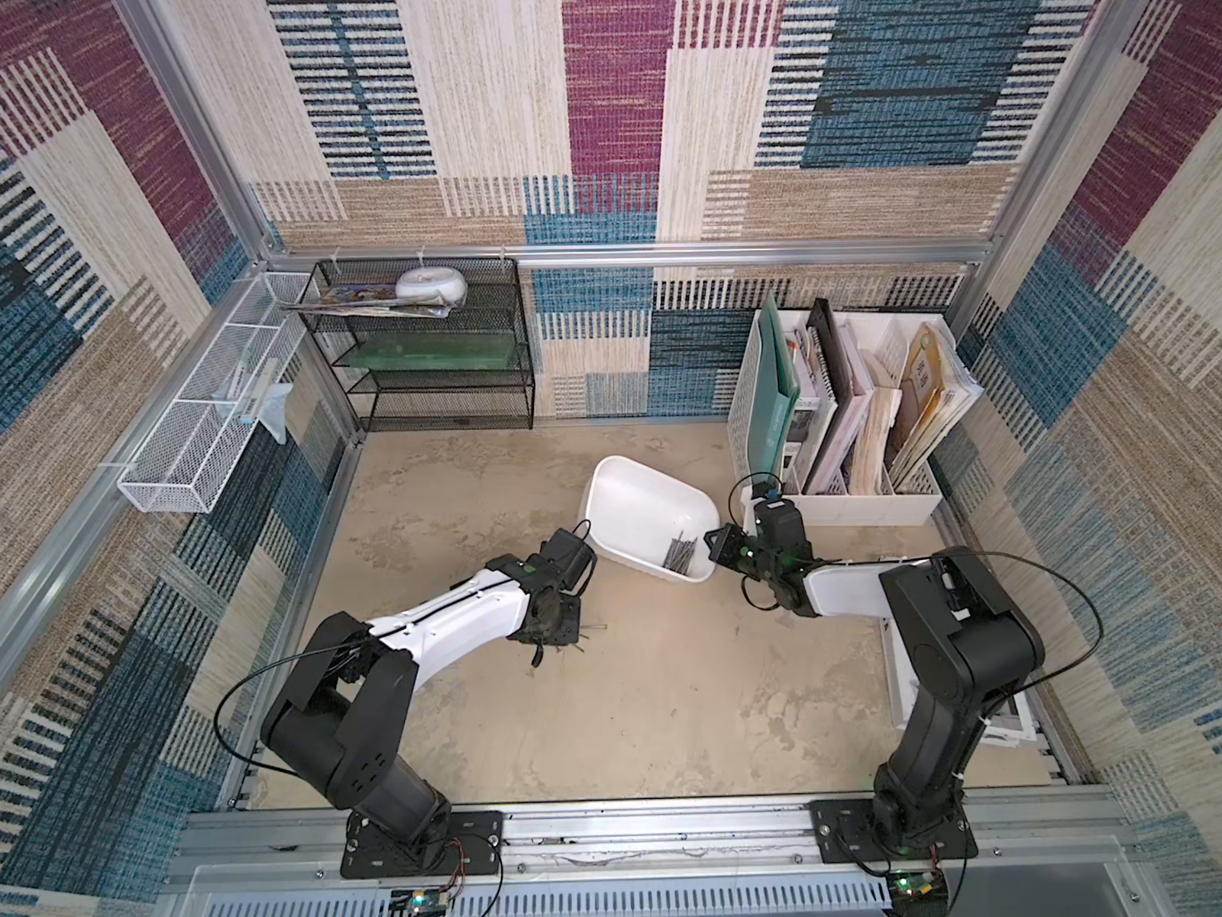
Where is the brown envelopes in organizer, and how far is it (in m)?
(939, 391), 0.908 m
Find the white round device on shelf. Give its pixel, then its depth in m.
(422, 283), 0.911 m
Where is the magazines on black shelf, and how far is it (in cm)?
(433, 294), 80.3 cm
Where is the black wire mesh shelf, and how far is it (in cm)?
(413, 345), 108.9 cm
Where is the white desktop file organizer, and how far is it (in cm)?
(838, 419), 86.9 cm
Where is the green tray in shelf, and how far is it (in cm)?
(438, 353), 96.3 cm
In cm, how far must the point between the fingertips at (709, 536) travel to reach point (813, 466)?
20.8
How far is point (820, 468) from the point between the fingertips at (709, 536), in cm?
21.5
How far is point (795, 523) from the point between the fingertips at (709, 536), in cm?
23.6
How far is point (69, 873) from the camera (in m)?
0.603
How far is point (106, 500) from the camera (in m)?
0.620
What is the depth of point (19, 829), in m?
0.553
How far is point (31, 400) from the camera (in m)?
0.571
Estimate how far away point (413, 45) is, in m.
0.735
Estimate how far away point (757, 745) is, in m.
0.827
